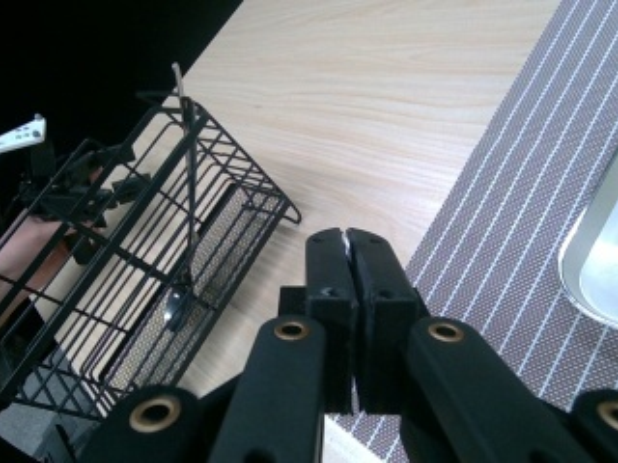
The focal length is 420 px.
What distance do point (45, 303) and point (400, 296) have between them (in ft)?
1.814

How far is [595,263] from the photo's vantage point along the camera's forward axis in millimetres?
225

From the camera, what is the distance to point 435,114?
34.3 centimetres

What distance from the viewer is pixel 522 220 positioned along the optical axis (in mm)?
261

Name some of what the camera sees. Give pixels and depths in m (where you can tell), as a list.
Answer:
- black-handled spoon (180, 299): 0.323 m
- striped placemat (510, 211): 0.268 m
- black wire basket (134, 261)

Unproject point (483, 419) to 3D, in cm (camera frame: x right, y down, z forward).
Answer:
(2.1, 2.3, 5.1)

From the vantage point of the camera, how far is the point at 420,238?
0.292 m

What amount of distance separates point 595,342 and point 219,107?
0.472 m

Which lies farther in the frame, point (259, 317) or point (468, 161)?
point (259, 317)

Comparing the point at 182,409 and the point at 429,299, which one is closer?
the point at 182,409

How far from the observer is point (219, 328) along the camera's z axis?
13.51 inches

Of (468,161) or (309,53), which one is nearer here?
(468,161)

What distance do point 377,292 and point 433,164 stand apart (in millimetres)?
261

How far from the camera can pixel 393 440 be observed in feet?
0.771

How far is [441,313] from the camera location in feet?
0.842

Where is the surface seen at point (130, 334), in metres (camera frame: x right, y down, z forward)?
(-0.169, 0.098, 0.392)

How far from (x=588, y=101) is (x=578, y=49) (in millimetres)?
53

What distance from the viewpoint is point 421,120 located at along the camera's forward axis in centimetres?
34.7
